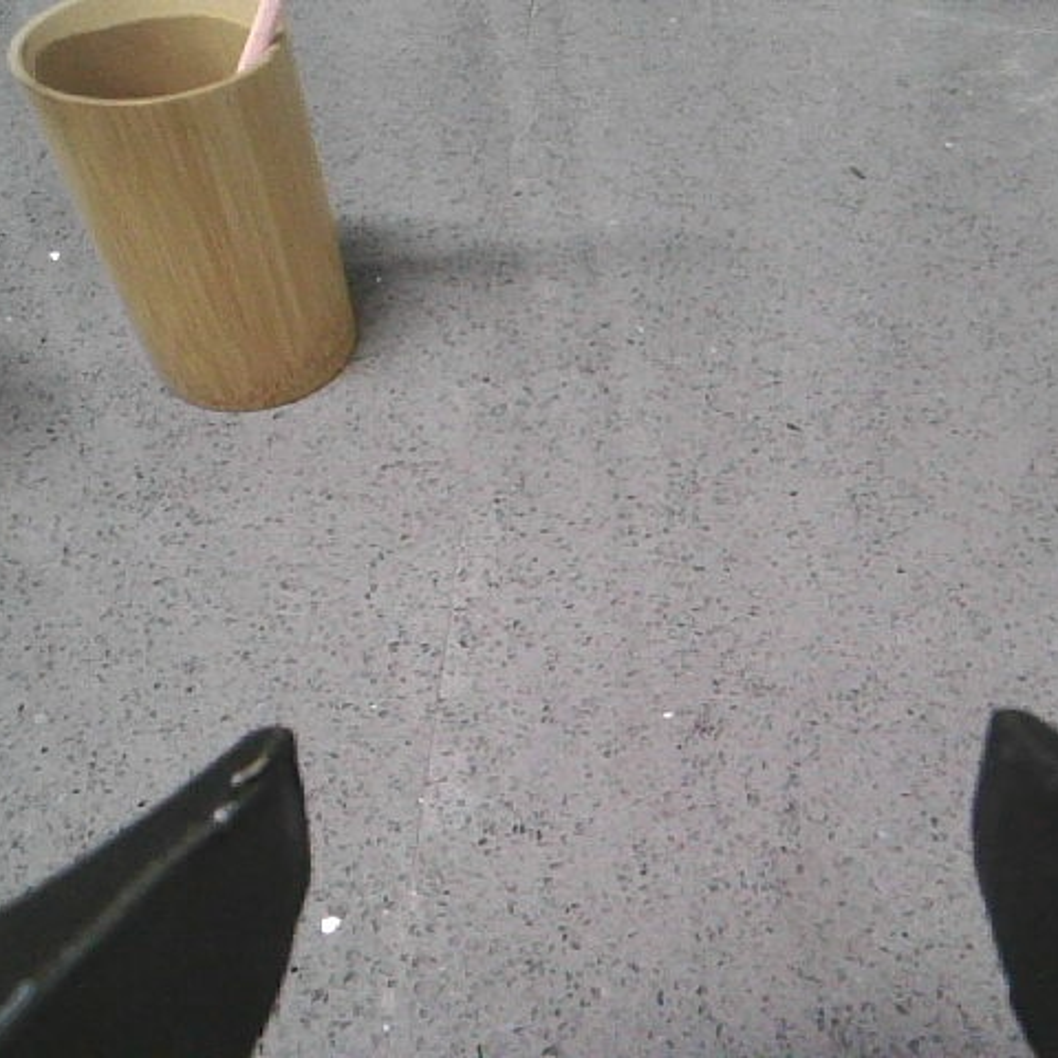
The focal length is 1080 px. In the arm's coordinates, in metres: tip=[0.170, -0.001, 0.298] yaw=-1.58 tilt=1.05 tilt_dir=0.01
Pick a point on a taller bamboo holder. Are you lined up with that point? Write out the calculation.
Taller bamboo holder: pixel (188, 159)
Spot straight below the gripper: below the picture
Gap right in the picture ≈ -0.140 m
Gap up in the picture ≈ 0.242 m
Picture right, in the arm's axes = (cos(yaw), sin(yaw)) = (cos(-1.58), sin(-1.58)) = (-0.009, -1.000)
Picture up, in the arm's axes = (-sin(yaw), cos(yaw)) = (1.000, -0.009)
Move = gap right * picture right + gap up * picture up = -0.140 * (-0.009, -1.000) + 0.242 * (1.000, -0.009) = (0.243, 0.138) m
Target = tip + move = (0.170, -0.001) + (0.243, 0.138) = (0.413, 0.137) m
Distance to move = sqrt(0.243^2 + 0.138^2) = 0.279 m
Lined up (within 0.02 m)? 0.279 >= 0.02, so no
